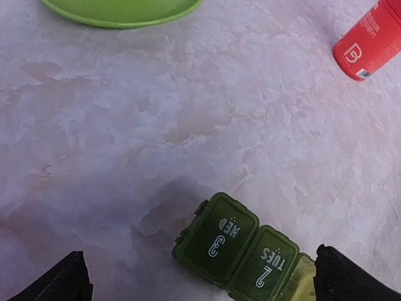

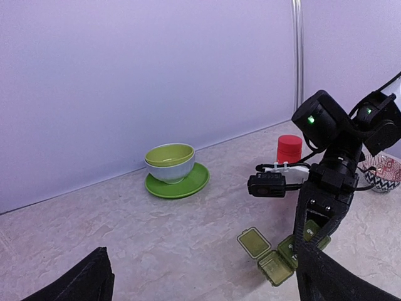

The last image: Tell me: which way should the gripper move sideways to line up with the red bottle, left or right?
right
